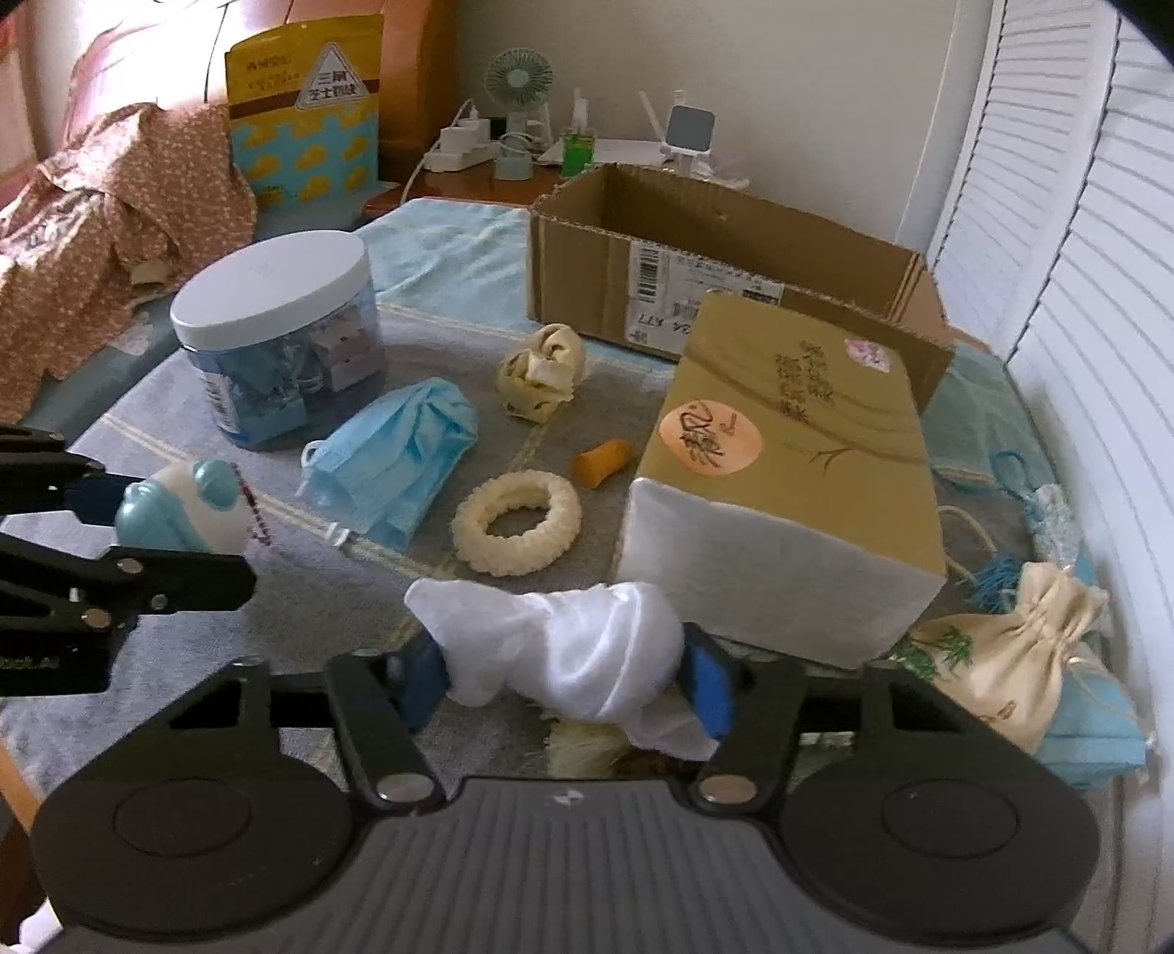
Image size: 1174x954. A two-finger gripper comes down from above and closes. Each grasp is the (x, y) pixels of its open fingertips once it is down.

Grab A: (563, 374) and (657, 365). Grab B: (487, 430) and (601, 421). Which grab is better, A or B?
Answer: B

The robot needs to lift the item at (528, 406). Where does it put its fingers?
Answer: [[486, 375], [584, 451]]

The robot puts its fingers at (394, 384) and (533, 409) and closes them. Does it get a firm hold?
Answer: No

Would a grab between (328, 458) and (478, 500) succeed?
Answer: Yes

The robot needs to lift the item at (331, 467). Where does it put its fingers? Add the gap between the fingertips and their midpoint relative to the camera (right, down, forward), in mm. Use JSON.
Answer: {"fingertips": [[316, 545], [492, 420]], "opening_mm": 90, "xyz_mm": [-61, -10, 204]}

